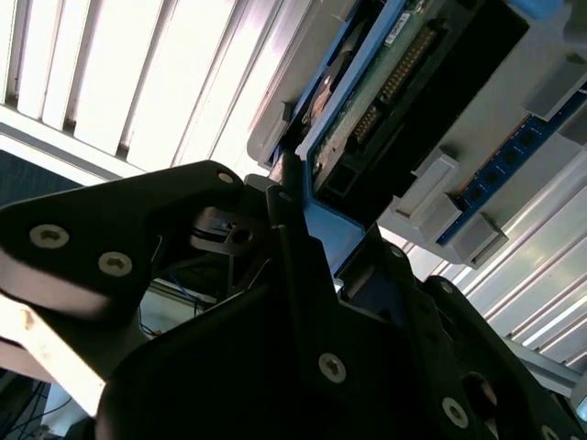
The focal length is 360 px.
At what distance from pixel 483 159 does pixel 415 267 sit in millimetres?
109

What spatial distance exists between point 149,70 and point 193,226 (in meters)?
0.182

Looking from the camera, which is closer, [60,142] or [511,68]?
[511,68]

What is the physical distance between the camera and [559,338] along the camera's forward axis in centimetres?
36.2

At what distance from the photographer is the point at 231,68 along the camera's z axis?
9.34 inches

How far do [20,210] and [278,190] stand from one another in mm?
67

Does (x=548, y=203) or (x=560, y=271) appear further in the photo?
(x=560, y=271)

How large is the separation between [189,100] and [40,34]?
0.099 meters

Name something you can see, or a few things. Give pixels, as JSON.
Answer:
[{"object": "disk", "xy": [404, 65]}]

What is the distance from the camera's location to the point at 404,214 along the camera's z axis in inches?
10.73

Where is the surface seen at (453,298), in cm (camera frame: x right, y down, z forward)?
(5.0, 2.5, 11.2)

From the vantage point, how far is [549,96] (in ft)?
0.733

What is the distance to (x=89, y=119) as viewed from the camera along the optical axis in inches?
10.14

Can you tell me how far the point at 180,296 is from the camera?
125.3 cm

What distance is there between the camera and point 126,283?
67 millimetres

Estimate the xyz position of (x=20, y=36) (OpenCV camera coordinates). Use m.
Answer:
(-0.174, -0.116, 0.230)

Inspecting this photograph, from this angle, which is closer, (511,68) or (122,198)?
(122,198)

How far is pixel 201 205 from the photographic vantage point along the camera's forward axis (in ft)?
0.329
